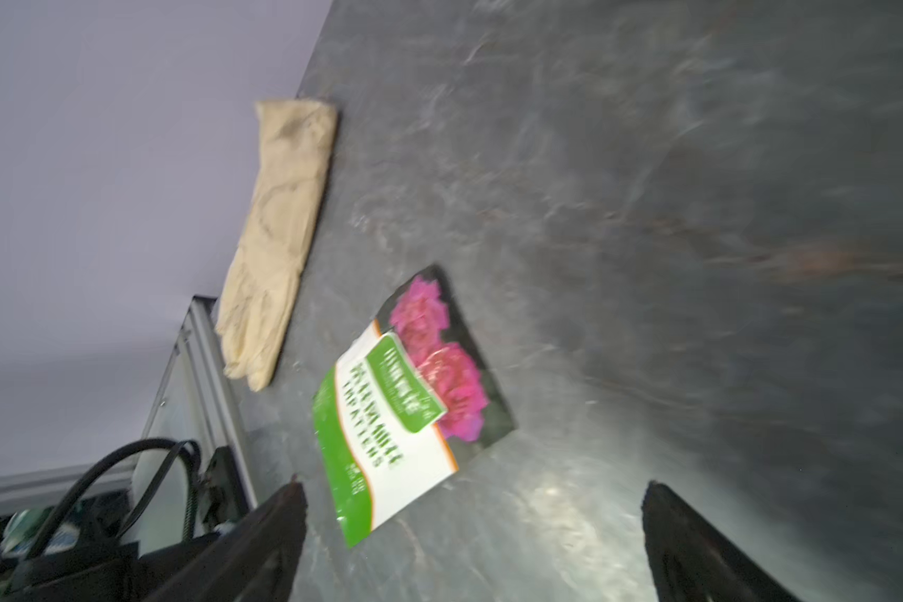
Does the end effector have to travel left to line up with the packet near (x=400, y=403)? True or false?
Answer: true
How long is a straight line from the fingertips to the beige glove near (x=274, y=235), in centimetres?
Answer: 30.1 cm
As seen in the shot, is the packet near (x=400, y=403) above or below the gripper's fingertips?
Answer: above
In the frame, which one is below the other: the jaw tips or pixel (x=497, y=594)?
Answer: pixel (x=497, y=594)
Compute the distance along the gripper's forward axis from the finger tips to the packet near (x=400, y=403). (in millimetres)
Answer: 100 mm
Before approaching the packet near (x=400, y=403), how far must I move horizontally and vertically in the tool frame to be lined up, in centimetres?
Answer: left 4.2 cm; down 5.3 cm
